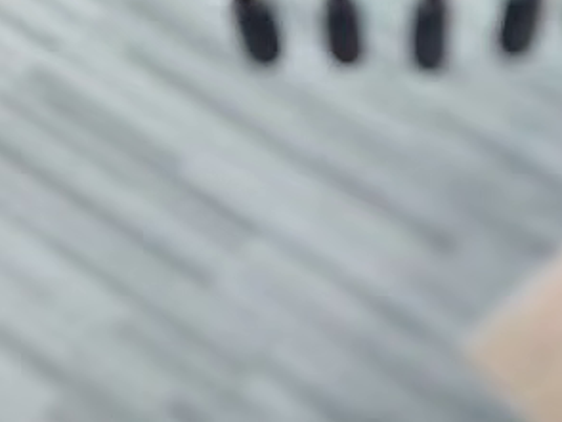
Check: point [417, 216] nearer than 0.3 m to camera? No.
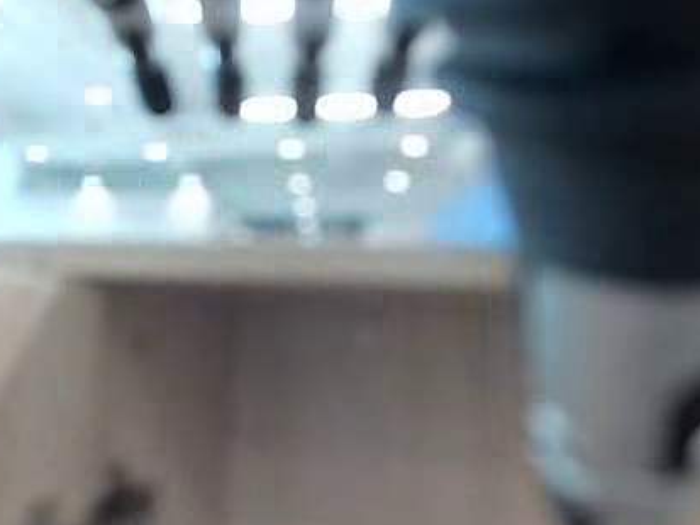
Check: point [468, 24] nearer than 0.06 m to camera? No.
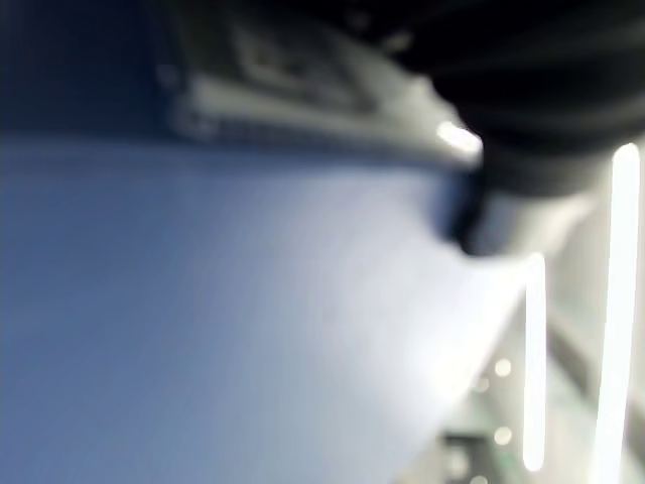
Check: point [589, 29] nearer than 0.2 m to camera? Yes.
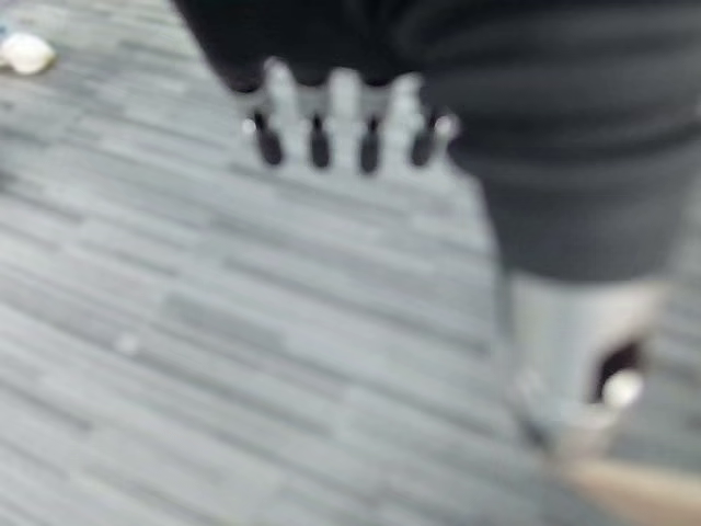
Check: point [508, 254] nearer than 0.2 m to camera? Yes.
